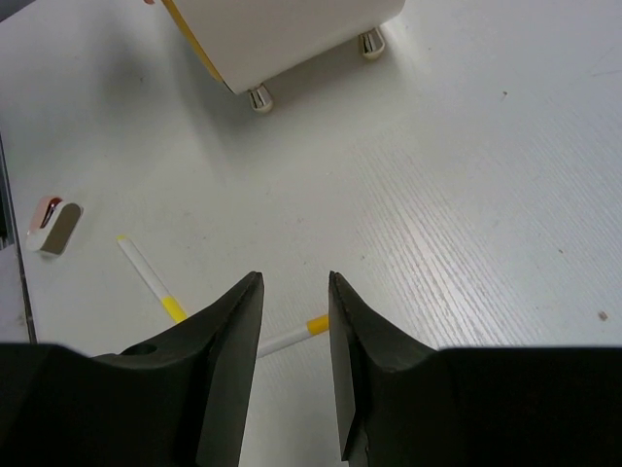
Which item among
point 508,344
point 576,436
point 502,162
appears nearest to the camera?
point 576,436

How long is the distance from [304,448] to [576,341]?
0.746ft

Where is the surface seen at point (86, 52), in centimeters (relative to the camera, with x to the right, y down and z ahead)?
(-30.1, -25.1, 50.5)

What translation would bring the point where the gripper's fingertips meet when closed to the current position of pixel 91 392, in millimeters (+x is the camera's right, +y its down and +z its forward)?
(-18, 0, -108)

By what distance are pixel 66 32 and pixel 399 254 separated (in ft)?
1.809

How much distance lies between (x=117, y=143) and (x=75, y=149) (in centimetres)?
6.0

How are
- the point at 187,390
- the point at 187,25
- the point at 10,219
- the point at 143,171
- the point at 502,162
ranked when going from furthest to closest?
the point at 10,219, the point at 143,171, the point at 502,162, the point at 187,25, the point at 187,390

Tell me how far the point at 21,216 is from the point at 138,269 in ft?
0.617

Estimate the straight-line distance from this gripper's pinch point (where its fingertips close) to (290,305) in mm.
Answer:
200

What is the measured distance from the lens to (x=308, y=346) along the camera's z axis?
33.0 cm

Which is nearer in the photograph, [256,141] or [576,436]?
[576,436]

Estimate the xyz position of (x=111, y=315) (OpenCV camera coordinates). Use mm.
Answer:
(-204, 78, 385)

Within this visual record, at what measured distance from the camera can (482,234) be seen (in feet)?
1.057

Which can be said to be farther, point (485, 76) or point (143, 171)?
point (143, 171)

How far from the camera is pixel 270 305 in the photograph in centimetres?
34.9

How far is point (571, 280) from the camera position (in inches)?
11.69

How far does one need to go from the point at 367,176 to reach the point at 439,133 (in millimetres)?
78

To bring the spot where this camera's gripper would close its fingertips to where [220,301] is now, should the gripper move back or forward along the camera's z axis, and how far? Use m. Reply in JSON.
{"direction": "back", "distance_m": 0.035}

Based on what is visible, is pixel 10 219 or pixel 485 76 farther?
pixel 10 219

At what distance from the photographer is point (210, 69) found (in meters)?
0.303

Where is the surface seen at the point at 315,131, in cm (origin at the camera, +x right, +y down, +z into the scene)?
(0.4, -10.9, 38.8)

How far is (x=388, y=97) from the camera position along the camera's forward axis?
1.243ft

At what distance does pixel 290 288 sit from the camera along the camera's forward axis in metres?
0.349

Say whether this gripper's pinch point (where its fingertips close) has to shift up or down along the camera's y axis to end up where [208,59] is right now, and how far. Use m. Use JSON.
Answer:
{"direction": "up", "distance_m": 0.154}

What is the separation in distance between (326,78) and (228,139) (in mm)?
122

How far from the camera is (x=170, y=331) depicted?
88mm

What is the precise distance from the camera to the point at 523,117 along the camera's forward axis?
1.121ft
